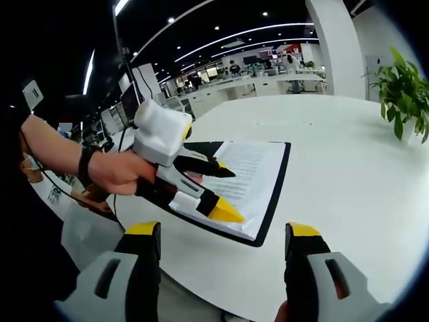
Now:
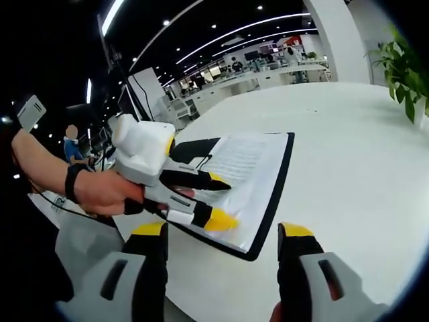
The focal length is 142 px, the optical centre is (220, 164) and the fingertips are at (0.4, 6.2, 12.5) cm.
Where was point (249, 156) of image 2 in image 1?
[250, 161]
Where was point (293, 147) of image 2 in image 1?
[289, 155]
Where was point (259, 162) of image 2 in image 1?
[260, 167]
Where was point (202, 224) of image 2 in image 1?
[206, 212]
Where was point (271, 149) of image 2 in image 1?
[270, 156]
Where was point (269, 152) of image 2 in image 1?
[269, 158]
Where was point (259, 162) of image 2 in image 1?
[259, 167]
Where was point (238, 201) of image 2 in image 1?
[242, 198]
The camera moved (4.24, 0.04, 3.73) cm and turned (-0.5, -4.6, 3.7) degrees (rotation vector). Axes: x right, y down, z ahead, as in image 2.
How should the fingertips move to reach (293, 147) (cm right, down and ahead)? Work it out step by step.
Match in image 1: (289, 155)
Lens distortion: small
Without the rotation = (289, 155) rotated by (0.5, 4.6, -3.7) degrees = (303, 148)
Parallax in x = 303 - 293 = 10 px
Pixels from centre = 303 - 220 = 83 px
Depth = (focal length × move right - pixels from centre × move ahead) / parallax = (142 × 4.24 - 83 × 3.73) / 10 = (602.08 - 309.59) / 10 = 292.49 / 10 = 29.2 cm
Right of the camera ≈ 16.7 cm
Down from the camera ≈ -3.9 cm
From the fingertips = (right, down, depth) - fingertips = (16.7, -3.9, 29.2) - (0.4, 6.2, 12.5) = (16.3, -10.1, 16.7) cm
Between the fingers? no
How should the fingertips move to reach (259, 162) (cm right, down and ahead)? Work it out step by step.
Match in image 1: (260, 167)
Lens distortion: small
Without the rotation = (260, 167) rotated by (0.5, 4.6, -3.7) degrees = (273, 163)
Parallax in x = 273 - 259 = 14 px
Pixels from centre = 273 - 220 = 53 px
Depth = (focal length × move right - pixels from centre × move ahead) / parallax = (142 × 4.24 - 53 × 3.73) / 14 = (602.08 - 197.69) / 14 = 404.39 / 14 = 28.9 cm
Right of the camera ≈ 8.3 cm
Down from the camera ≈ -0.3 cm
From the fingertips = (right, down, depth) - fingertips = (8.3, -0.3, 28.9) - (0.4, 6.2, 12.5) = (7.9, -6.5, 16.4) cm
Between the fingers? no
